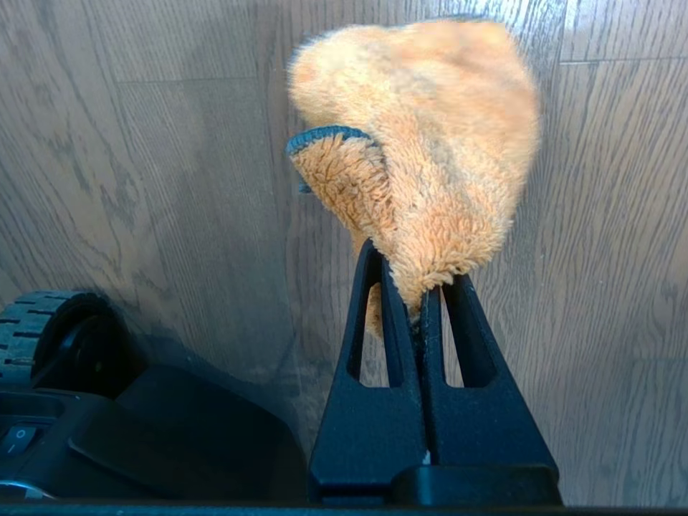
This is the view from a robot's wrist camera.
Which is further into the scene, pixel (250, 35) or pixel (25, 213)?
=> Pixel (25, 213)
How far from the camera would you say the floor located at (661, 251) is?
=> Around 425 mm
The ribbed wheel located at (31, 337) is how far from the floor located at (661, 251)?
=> Around 584 mm
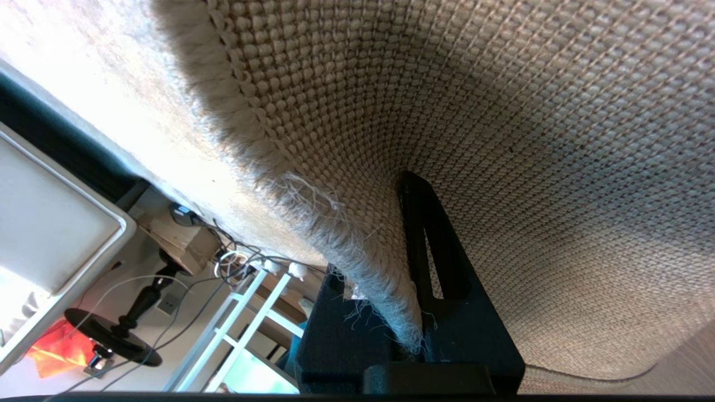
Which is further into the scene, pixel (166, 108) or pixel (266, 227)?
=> Pixel (266, 227)
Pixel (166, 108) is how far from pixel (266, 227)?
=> Around 366 mm
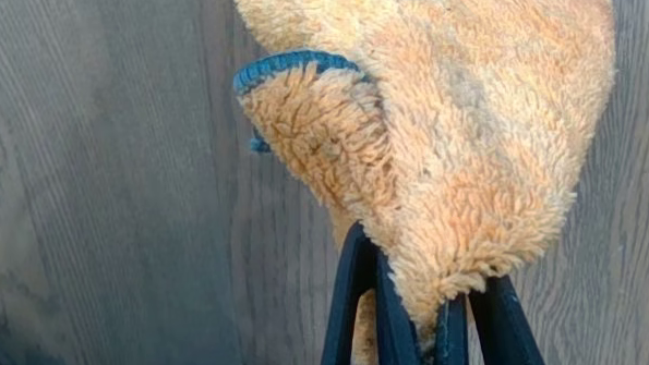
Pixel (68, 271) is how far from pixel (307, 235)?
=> Around 167 mm
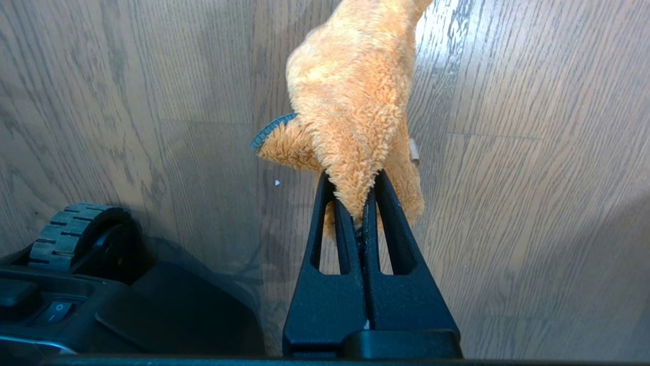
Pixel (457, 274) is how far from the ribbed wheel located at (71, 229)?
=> Around 527 mm
